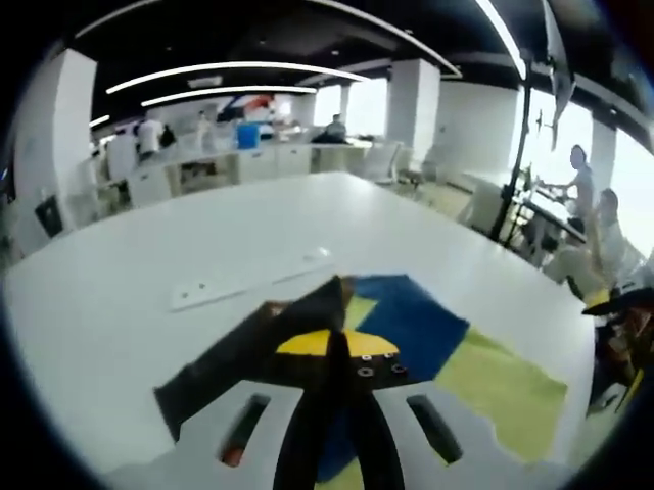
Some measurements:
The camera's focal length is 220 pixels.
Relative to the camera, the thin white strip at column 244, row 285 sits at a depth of 12.5 in.
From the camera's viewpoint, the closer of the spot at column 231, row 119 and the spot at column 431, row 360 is the spot at column 431, row 360.
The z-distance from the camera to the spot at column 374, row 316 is 10.9 in.
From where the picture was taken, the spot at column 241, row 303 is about 11.2 in away.
